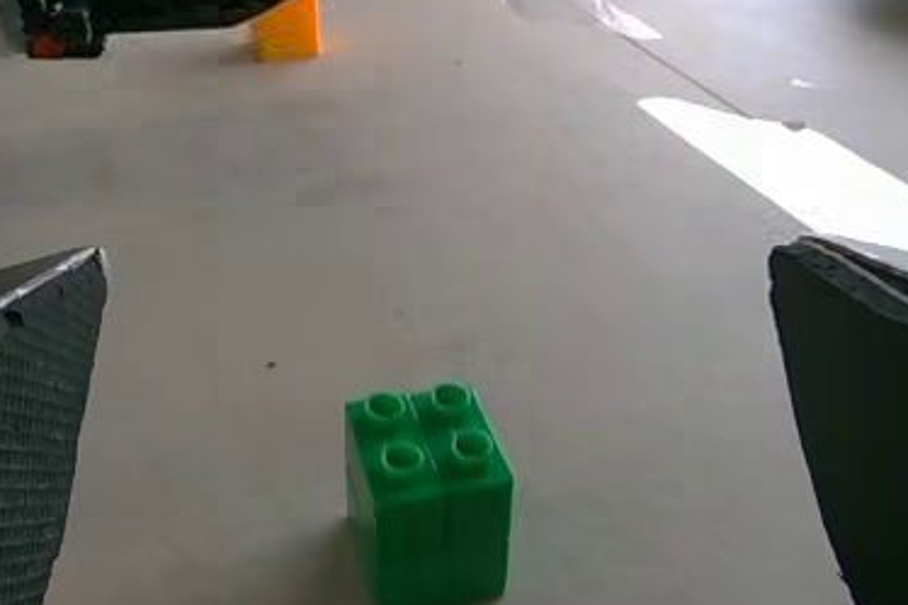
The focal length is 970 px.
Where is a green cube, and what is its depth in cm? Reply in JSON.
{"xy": [430, 482], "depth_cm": 20.2}
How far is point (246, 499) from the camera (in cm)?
24.2
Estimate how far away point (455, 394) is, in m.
0.22
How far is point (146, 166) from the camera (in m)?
0.40
